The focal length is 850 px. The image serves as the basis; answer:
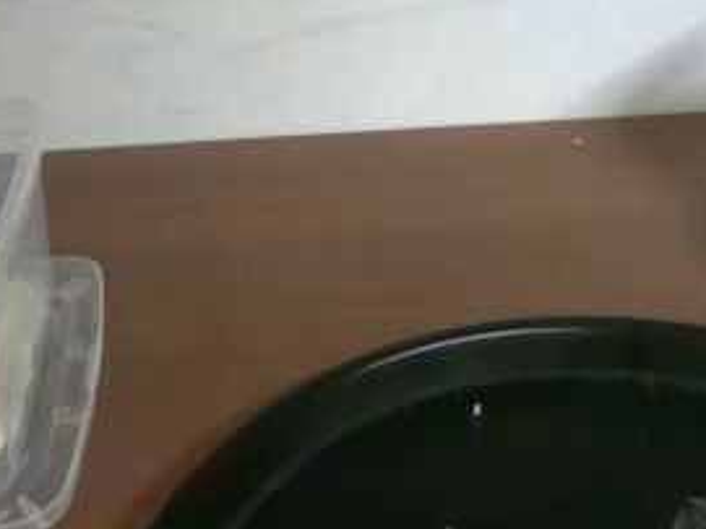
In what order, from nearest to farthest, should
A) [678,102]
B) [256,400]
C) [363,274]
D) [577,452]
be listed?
1. [577,452]
2. [256,400]
3. [363,274]
4. [678,102]

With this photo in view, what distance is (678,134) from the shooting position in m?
0.62

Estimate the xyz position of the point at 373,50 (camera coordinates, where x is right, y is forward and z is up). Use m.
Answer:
(0.013, 0.603, 0.152)

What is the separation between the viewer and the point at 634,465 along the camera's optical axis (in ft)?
1.12

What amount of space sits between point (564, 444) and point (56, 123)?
426mm

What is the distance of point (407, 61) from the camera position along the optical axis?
24.00 inches

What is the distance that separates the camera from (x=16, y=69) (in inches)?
22.48

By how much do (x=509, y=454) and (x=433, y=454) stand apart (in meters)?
0.03

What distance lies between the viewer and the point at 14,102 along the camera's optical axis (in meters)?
0.58

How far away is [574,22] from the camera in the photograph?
611mm

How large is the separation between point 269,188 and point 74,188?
13.0 cm

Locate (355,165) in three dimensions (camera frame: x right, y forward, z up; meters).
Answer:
(0.000, 0.580, 0.068)

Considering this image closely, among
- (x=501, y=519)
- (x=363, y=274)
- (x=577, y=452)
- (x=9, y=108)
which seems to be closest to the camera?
(x=501, y=519)

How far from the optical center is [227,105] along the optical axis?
60.9 cm

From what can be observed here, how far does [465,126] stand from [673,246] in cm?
19.9

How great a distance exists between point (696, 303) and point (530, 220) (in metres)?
0.11

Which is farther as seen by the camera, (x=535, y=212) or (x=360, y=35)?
(x=360, y=35)

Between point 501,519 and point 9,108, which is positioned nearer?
point 501,519

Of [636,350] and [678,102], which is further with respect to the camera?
[678,102]

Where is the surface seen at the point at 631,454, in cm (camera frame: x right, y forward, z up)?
(10.8, 34.5, -7.4)

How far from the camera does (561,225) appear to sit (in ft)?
1.67

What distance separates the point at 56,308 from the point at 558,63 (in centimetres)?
40.3

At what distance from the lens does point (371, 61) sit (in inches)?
23.86
